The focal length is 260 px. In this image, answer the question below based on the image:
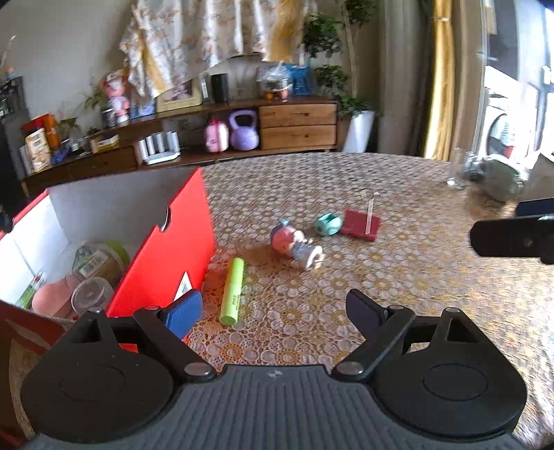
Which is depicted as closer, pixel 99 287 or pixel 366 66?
pixel 99 287

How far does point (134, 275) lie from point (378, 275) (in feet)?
0.79

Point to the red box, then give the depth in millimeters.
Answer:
(166,256), 190 millimeters

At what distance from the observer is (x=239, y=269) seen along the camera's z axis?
27.2cm

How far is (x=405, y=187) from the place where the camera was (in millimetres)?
450

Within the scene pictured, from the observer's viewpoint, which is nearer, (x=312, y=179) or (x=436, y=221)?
(x=436, y=221)

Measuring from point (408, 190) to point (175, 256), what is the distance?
42.0cm

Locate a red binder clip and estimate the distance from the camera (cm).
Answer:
[358, 225], 33.0 cm

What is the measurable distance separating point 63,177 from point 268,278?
6.482ft

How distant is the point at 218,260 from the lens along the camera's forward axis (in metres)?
0.31

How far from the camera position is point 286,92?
5.102 ft

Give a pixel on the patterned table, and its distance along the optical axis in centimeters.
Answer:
(398, 287), 25.4 centimeters

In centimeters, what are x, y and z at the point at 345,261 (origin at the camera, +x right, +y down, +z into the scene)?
(8.3, 3.6, 29.4)

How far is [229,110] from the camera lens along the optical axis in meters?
1.54

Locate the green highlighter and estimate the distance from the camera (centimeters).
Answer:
(233, 290), 24.6 centimeters

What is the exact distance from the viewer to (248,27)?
1305mm

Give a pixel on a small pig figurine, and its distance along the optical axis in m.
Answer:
(296,246), 0.283 m

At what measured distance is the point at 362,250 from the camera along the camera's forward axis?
0.31 meters

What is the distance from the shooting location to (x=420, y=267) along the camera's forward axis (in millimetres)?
277

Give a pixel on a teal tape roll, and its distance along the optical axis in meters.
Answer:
[327, 223], 0.326 meters

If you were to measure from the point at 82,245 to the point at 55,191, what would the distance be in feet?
0.32

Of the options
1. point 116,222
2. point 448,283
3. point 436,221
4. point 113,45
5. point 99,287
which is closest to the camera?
point 99,287

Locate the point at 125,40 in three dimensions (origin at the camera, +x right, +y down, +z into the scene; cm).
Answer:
(-99.8, -127.5, 116.7)
